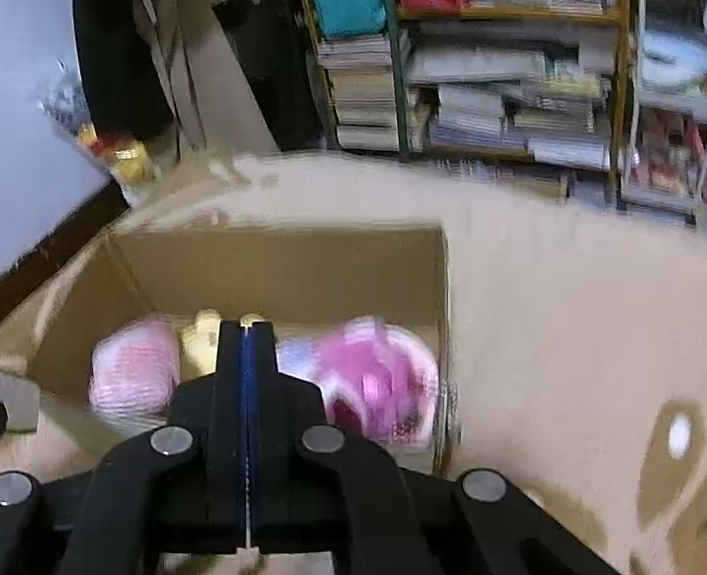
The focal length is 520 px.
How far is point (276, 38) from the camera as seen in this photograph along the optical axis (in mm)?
1114

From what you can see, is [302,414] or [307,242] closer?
[302,414]

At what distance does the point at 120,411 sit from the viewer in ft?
0.803

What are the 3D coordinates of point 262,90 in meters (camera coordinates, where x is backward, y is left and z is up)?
(-1.148, 0.207, 0.463)

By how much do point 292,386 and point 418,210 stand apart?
427 millimetres

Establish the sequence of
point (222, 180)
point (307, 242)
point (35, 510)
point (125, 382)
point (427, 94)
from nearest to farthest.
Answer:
point (35, 510)
point (125, 382)
point (307, 242)
point (222, 180)
point (427, 94)

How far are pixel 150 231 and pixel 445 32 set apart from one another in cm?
90.3

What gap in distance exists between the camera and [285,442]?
87 mm

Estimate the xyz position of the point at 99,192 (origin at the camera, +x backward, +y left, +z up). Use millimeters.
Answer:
(-1301, 704, 255)

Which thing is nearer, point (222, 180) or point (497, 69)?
point (222, 180)

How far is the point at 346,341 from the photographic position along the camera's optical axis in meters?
0.256

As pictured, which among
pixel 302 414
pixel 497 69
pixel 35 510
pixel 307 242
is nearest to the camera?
pixel 35 510

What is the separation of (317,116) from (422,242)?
0.983m

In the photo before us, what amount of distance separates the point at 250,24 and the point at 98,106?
1.336ft

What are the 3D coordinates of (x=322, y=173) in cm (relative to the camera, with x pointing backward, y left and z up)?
(-58.5, 3.4, 13.1)

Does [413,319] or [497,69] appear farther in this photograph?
[497,69]

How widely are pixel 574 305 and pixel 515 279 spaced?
0.057 metres

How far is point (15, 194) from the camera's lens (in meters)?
1.076

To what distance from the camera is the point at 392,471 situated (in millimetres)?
79

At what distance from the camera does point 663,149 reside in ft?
3.350

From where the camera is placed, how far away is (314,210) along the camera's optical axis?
538 mm

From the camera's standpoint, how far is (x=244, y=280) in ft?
1.211

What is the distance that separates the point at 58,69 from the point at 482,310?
1182 millimetres
